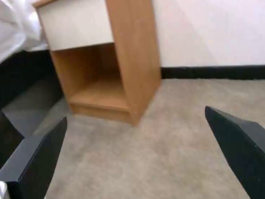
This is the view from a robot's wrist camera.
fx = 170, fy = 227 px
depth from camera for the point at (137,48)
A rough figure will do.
The point at (137,48) has a depth from the camera of 697mm.
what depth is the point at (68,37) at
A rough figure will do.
The scene depth at the point at (68,37) is 671mm.
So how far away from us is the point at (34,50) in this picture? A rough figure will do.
Looking through the camera, the point at (34,50) is about 751mm away.
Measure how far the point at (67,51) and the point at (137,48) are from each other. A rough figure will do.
Taking depth into account, the point at (67,51) and the point at (137,48) are 370mm apart.
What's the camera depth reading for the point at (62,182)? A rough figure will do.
Measured from the camera, the point at (62,182) is 589mm away.
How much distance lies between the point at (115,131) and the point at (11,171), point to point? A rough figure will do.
The 3D distance between the point at (115,131) and the point at (11,171) comes to 643mm.
